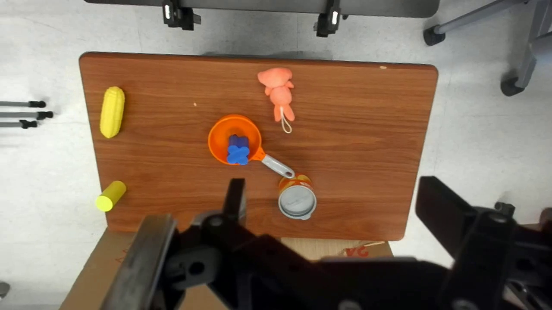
What distance is the peach can @ (298, 201) from the camera at?
Options: 28.4 cm | 14.8 cm | 7.7 cm | 54.5 cm
54.5 cm
How distant is the block @ (238, 151) from the peach can @ (298, 201)?
Options: 13.5 cm | 1.6 cm | 6.6 cm | 3.2 cm
13.5 cm
Between the spot at (44, 224) and the pan @ (217, 133), how far is it?
Options: 250.8 cm | 139.0 cm | 77.1 cm
139.0 cm
Can you tell me which is farther away, the spot at (367, 243) or the block @ (238, 151)?
Options: the spot at (367, 243) | the block @ (238, 151)
the spot at (367, 243)
Could you estimate how far the pan @ (217, 133) is from the camera?
Options: 9.5 cm | 54.3 cm | 30.3 cm | 17.0 cm
54.3 cm
Which one is closer up, the spot at (372, 242) or the spot at (44, 224)?
Options: the spot at (372, 242) | the spot at (44, 224)
the spot at (372, 242)
What's the distance between the spot at (32, 184) and the spot at (86, 118)?
Options: 92.3 cm | 432.5 cm | 42.6 cm | 199.8 cm
42.6 cm
